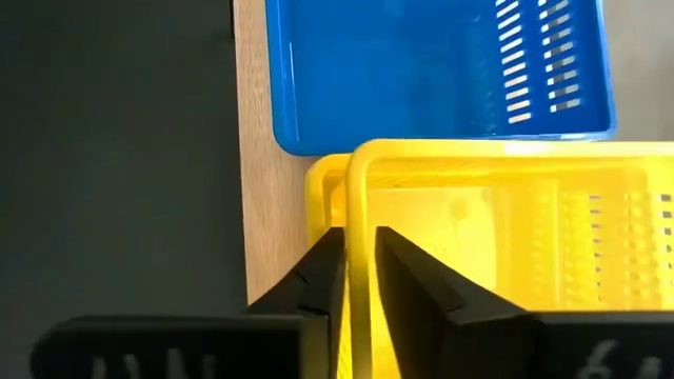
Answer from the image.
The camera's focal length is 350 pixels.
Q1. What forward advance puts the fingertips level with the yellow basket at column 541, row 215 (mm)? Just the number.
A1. 68

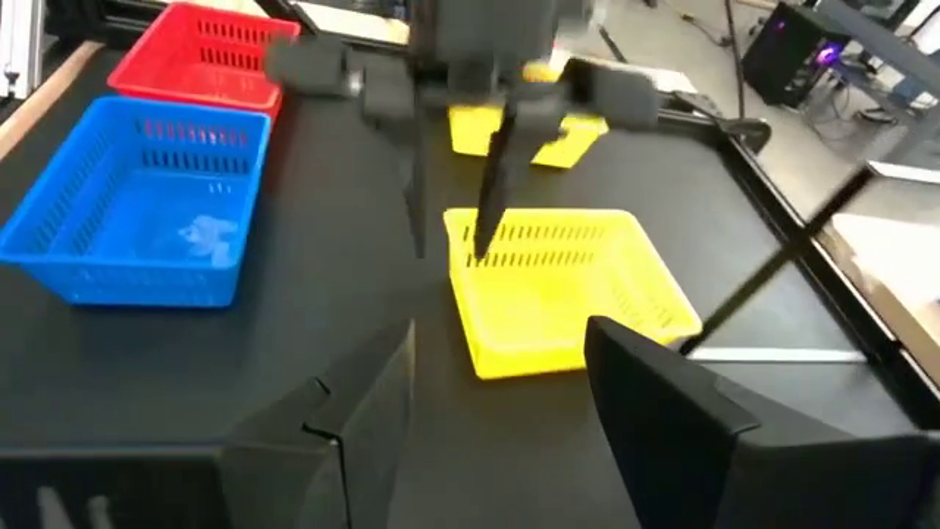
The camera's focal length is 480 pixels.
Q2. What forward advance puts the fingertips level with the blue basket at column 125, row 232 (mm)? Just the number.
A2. 211

